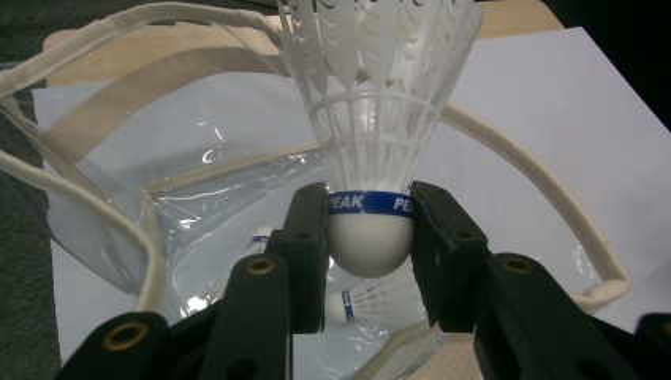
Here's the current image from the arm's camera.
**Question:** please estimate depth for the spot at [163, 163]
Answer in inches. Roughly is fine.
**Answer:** I'd estimate 13 inches.

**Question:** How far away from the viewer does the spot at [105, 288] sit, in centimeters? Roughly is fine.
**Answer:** Roughly 28 centimeters.

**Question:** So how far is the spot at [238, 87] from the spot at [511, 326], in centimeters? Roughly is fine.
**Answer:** Just about 38 centimeters.

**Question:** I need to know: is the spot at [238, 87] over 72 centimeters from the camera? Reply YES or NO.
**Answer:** NO

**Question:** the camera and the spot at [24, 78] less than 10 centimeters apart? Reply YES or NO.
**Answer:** NO

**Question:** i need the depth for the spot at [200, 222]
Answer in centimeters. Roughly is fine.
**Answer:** That's 31 centimeters.

